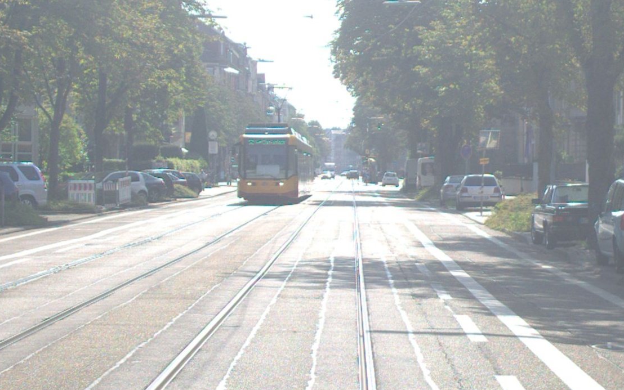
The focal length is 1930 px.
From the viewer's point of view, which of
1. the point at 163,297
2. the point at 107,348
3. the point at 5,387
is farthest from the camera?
the point at 163,297

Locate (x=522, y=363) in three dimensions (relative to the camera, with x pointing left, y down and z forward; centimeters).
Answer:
(-165, 132, 1510)

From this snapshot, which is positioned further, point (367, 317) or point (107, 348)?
point (367, 317)

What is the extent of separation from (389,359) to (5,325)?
179 inches

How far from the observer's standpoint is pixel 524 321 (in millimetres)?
19643

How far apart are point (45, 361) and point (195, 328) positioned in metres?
3.15

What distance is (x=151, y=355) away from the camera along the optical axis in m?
15.5

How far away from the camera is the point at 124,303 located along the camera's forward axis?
21.2 m

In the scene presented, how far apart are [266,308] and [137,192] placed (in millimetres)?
54470

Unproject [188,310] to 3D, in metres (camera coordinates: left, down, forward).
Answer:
(1.29, 1.21, 20.40)

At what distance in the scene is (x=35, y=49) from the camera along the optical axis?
61.8m

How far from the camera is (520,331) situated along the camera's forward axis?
59.5 ft

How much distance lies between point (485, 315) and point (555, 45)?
23.2 metres

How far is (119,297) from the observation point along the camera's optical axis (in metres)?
22.3

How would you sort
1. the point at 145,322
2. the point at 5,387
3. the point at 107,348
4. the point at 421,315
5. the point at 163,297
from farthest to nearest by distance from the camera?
the point at 163,297, the point at 421,315, the point at 145,322, the point at 107,348, the point at 5,387

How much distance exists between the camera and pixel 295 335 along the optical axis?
1749 cm

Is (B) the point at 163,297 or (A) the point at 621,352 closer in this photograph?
(A) the point at 621,352

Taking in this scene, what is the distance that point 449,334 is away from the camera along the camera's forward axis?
1792 centimetres

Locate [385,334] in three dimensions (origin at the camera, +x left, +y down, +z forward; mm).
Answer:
(-679, 1284, 17879)

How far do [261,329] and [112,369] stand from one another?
3870 mm

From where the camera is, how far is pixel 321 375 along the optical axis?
14.1 metres

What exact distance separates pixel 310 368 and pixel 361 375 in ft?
1.99
